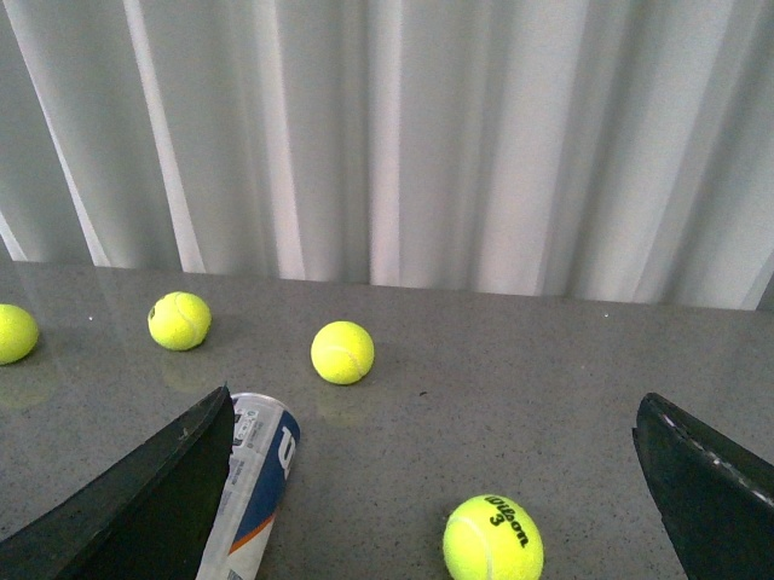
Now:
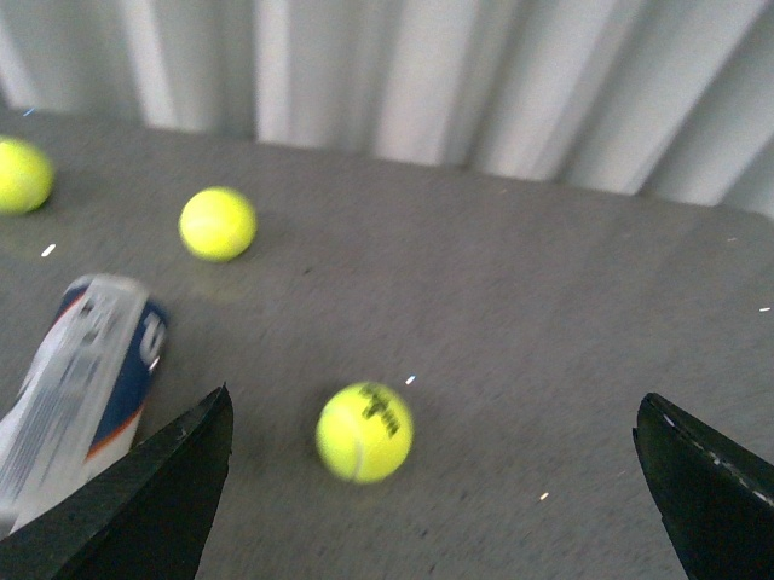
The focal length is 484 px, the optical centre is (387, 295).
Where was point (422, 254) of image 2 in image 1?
[533, 375]
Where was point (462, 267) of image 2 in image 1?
[576, 387]
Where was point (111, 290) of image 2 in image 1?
[255, 403]
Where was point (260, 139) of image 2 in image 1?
[374, 283]
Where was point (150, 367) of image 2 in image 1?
[283, 476]
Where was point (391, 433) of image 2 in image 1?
[522, 542]
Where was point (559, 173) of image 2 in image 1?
[665, 295]
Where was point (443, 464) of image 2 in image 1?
out of view
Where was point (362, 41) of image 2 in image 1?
[460, 195]
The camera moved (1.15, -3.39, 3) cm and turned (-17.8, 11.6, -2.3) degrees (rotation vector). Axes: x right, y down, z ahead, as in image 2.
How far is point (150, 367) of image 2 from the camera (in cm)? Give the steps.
In image 1: (283, 476)
Lens distortion: small
Without the rotation = (283, 476) rotated by (17.8, -11.6, 2.3) degrees = (180, 318)
Shift in y = 318 − 367 = -49 px
Pixels from centre = 318 − 295 = 23 px
Depth = (focal length × move down − pixels from centre × move ahead) ÷ shift = (484 × (-3.39) − 23 × 3) ÷ (-49) = (-1640.76 − 69) ÷ (-49) = -1709.76 ÷ (-49) = 34.9 cm
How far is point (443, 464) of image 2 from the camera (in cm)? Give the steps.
In image 1: out of view, so can't triangulate
Depth ≈ 37.7 cm
